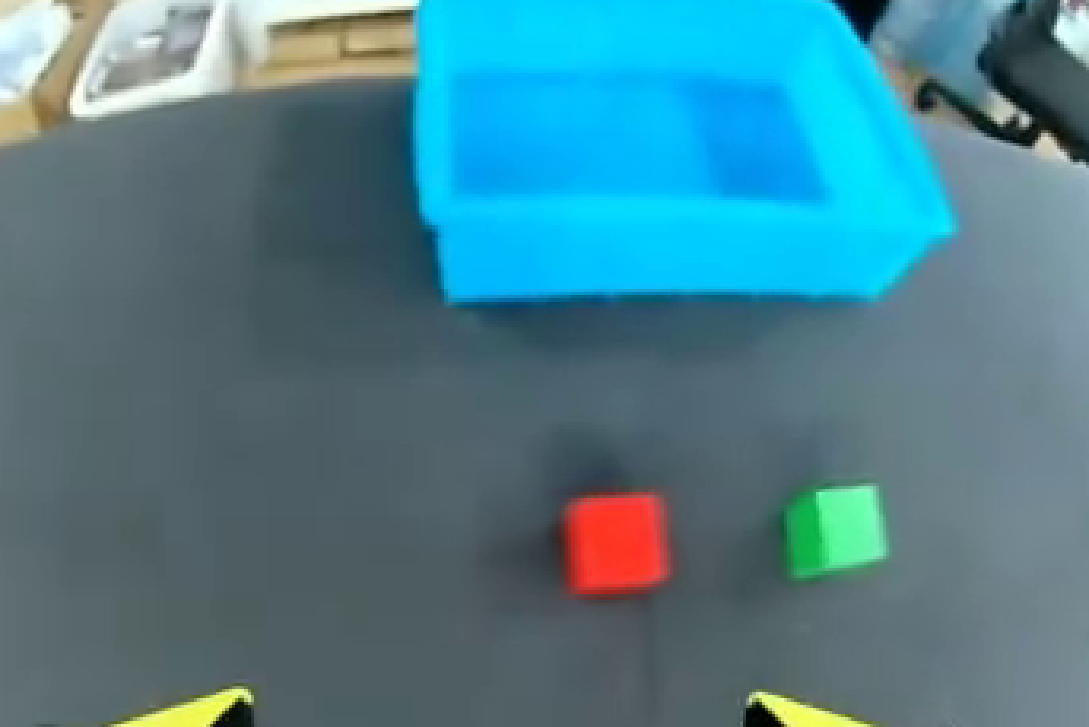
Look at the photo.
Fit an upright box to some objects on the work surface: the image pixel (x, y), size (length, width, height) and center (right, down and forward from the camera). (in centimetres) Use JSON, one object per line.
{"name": "green cube", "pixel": [827, 531], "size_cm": [3.4, 3.2, 2.9], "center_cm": [11.9, 6.7, 25.0]}

